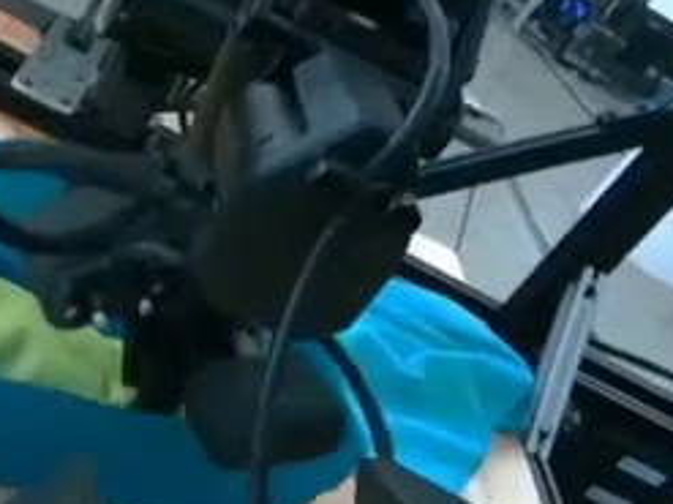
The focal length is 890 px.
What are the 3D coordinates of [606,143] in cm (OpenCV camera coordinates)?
(17.8, -7.2, 66.5)

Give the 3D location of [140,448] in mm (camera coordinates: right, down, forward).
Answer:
(-82, 82, 358)

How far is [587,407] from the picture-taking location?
774 mm

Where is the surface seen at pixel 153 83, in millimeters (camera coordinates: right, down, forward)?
(-132, -120, 632)

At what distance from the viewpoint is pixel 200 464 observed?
0.376m

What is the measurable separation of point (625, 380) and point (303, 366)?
0.526 m

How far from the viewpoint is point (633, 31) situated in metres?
4.890

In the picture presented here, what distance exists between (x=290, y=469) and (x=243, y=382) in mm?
80

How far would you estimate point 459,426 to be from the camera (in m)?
0.604

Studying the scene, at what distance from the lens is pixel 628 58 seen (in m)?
4.941

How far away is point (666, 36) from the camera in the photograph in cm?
490.3

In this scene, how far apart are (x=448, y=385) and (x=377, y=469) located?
1.678 ft

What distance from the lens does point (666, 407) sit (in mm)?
810

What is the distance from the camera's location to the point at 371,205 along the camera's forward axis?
10.36 inches

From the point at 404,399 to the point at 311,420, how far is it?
268 millimetres

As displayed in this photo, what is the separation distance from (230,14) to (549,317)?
13.26 inches

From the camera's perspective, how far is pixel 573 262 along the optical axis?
720 millimetres
